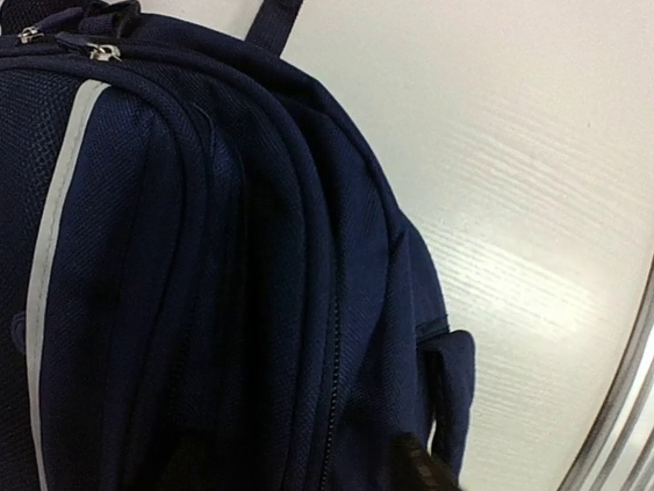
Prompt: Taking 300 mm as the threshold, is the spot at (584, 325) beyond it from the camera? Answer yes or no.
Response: No

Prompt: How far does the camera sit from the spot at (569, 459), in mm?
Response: Maybe 198 mm.

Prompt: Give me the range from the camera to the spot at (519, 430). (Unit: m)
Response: 0.202 m or so.

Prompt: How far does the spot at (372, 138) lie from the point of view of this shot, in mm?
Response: It's 213 mm away.

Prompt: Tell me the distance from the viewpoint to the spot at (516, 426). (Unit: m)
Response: Roughly 0.202 m from the viewpoint.

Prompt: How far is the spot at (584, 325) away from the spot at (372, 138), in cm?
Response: 16.9 cm

